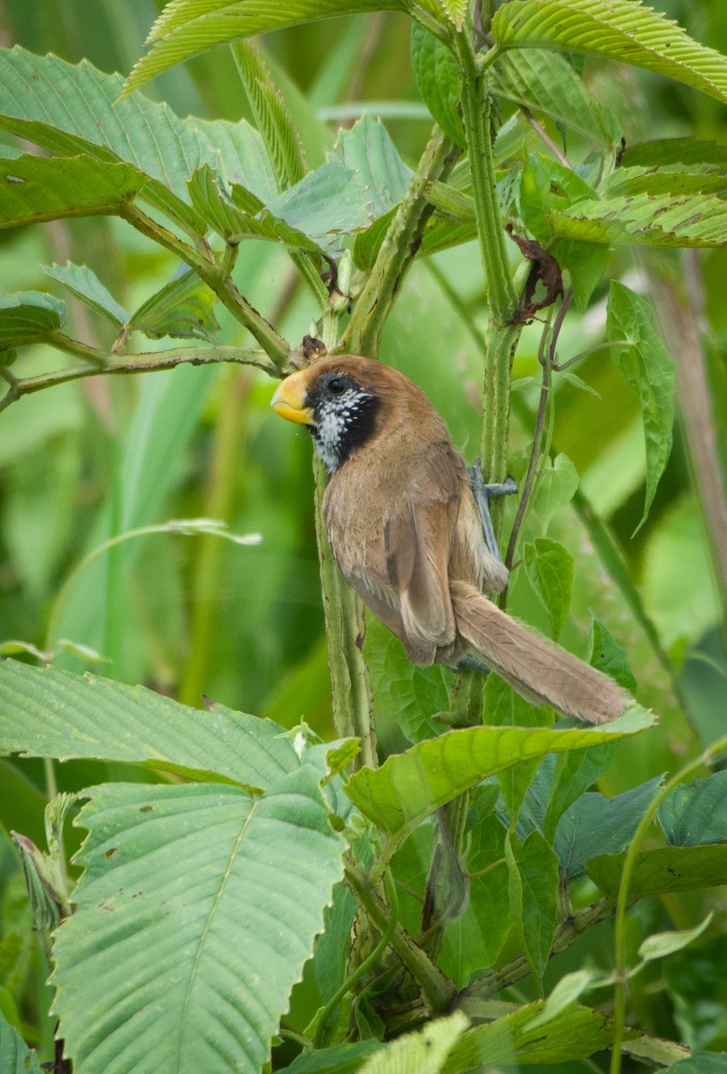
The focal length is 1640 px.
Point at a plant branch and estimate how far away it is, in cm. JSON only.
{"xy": [216, 285], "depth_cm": 57.2}
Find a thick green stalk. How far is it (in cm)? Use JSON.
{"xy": [490, 265], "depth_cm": 54.9}
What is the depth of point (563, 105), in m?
0.568
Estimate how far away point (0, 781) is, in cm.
71.2
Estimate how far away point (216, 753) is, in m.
0.548
